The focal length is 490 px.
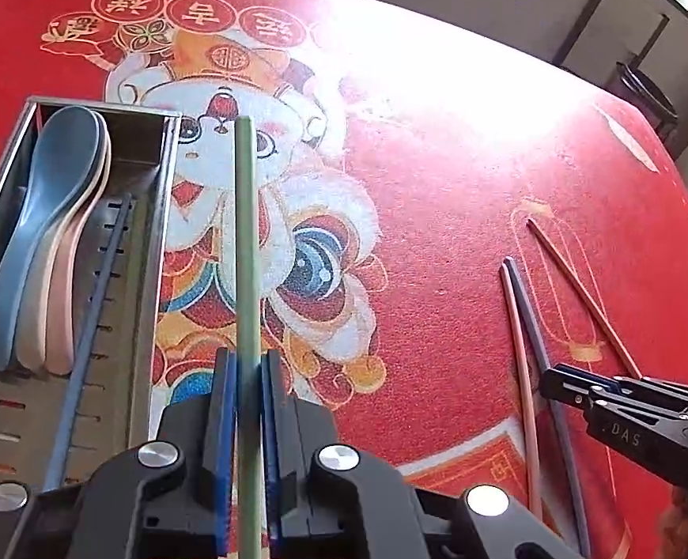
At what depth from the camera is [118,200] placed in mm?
261

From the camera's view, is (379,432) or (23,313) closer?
(23,313)

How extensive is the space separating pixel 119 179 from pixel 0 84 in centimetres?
14.1

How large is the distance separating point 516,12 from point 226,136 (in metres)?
1.346

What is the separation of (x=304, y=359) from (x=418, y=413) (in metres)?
0.073

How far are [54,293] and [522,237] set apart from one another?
34.0cm

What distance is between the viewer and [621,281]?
41.5 cm

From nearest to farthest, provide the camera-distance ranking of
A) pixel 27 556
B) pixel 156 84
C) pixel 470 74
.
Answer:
pixel 27 556, pixel 156 84, pixel 470 74

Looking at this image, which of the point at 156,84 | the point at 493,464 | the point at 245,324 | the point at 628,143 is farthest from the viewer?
the point at 628,143

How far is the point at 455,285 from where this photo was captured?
12.88 inches

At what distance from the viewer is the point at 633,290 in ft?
1.362

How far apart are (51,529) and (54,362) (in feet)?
0.523

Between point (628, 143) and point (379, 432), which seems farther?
point (628, 143)

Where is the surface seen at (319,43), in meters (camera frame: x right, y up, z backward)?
(-0.017, 0.229, -0.437)

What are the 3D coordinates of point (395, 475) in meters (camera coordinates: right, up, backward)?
(0.010, -0.035, -0.082)

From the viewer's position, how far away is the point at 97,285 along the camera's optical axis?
0.228 m

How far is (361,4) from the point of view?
1.729ft

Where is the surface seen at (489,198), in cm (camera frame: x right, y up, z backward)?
(12.4, 6.5, -39.6)

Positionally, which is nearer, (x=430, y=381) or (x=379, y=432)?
(x=379, y=432)

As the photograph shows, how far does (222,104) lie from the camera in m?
0.340

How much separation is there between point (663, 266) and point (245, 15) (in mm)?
524

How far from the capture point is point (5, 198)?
7.94 inches

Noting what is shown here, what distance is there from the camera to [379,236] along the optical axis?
32.4cm
